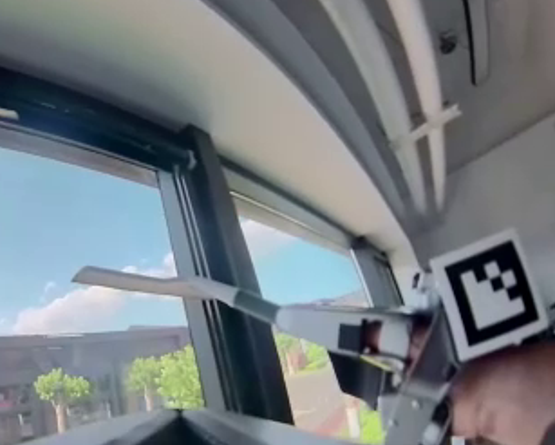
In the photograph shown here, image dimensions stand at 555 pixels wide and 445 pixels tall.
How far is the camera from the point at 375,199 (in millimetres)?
1585

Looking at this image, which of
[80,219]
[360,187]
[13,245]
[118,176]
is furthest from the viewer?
[360,187]

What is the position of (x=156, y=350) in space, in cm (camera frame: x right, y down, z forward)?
(-21.3, 23.7, 43.4)

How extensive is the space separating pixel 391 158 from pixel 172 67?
149.2cm

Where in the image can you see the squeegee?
(176,290)

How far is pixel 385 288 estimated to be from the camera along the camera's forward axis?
232.1 centimetres

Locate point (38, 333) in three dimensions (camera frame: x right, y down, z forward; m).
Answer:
(-0.351, 0.163, 0.280)

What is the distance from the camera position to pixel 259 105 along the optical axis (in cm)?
73.8

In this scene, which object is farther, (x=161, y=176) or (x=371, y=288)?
(x=371, y=288)

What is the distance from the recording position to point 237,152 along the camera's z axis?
869 mm

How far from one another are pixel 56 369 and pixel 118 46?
60.6cm

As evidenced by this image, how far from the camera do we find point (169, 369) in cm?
43.4

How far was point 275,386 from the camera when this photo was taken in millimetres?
459

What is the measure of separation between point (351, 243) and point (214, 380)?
5.696ft

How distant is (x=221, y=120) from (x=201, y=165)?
174mm

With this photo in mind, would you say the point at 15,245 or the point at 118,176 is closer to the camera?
the point at 15,245

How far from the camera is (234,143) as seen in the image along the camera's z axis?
0.827 m

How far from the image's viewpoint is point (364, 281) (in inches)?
78.14
